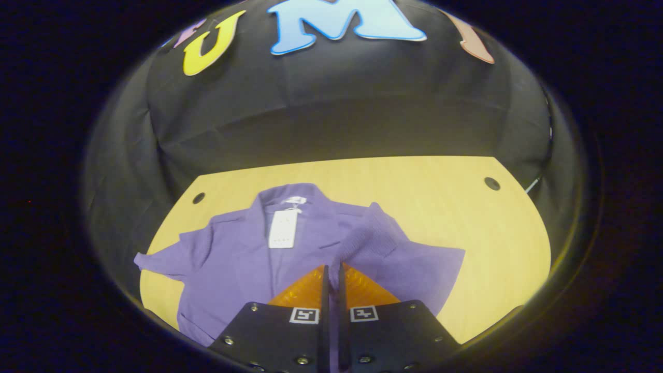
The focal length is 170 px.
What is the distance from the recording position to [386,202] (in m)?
0.312

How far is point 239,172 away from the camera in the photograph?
1.657 feet

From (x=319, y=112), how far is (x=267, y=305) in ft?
1.404

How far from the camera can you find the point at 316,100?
1.155 feet

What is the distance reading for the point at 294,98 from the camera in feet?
1.148

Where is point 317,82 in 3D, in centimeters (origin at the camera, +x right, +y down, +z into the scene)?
(-3.4, -29.1, 31.4)

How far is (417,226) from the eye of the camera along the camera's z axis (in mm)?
250

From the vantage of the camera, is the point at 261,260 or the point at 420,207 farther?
the point at 420,207

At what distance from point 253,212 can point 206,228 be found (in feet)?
0.432

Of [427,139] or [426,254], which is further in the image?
[427,139]

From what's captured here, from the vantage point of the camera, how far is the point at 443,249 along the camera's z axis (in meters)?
0.177

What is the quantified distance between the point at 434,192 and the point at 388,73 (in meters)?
0.322

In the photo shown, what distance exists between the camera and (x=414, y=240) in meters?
0.228

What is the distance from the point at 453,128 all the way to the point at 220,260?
660 mm

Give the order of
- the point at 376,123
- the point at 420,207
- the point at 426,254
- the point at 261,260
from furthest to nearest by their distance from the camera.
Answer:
the point at 376,123 → the point at 420,207 → the point at 261,260 → the point at 426,254

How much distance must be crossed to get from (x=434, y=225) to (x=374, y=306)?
23.2cm

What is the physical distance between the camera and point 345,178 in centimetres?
39.3

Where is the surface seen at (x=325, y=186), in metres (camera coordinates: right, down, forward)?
(-0.016, -0.010, 0.383)

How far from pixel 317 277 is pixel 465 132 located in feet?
1.751

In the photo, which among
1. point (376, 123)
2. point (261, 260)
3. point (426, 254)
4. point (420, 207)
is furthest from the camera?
point (376, 123)

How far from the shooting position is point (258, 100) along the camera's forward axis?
0.359 metres

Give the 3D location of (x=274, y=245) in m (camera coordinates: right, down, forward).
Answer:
(-0.101, 0.110, 0.265)

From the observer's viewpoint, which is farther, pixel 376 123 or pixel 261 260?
pixel 376 123
